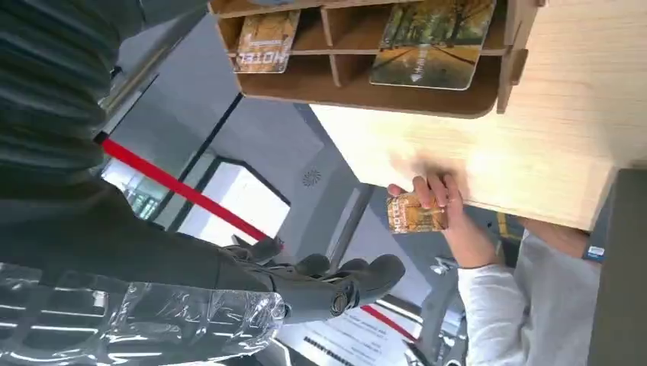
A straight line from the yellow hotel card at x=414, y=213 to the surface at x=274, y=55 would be 16.1 in long.
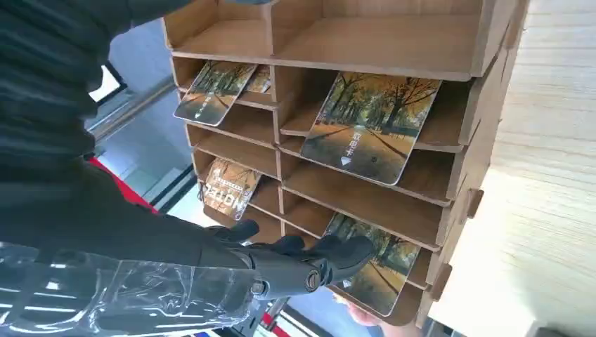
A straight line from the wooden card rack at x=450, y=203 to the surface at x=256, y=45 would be 5.7 in long.
